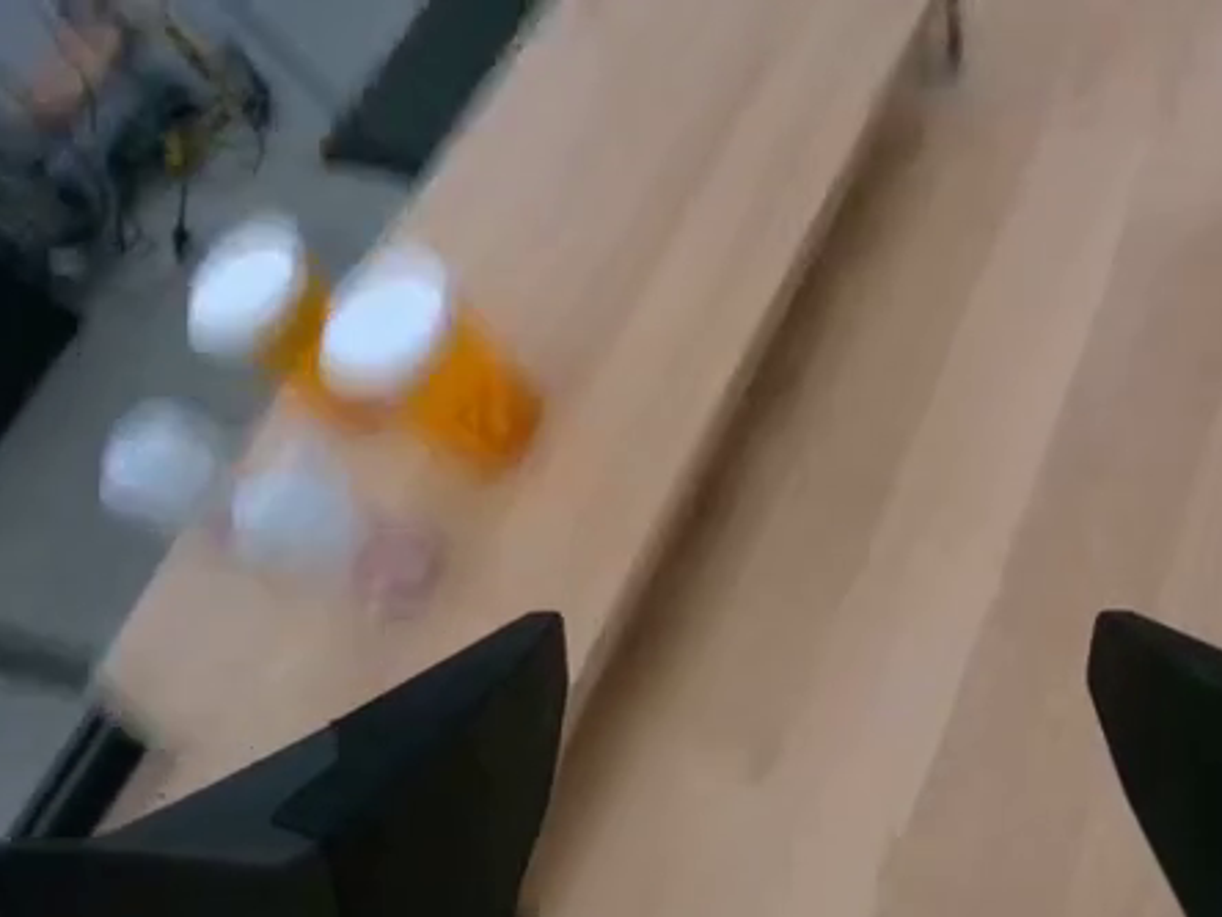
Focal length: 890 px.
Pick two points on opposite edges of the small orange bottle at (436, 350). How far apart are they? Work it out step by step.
Real size: about 7.6 cm
Edge pixels: (334, 300), (541, 403)
Size in the image = sqrt((541 - 334)^2 + (403 - 300)^2) = 231 px
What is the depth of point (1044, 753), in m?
0.268
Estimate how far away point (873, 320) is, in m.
0.356
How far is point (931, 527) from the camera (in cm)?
31.1
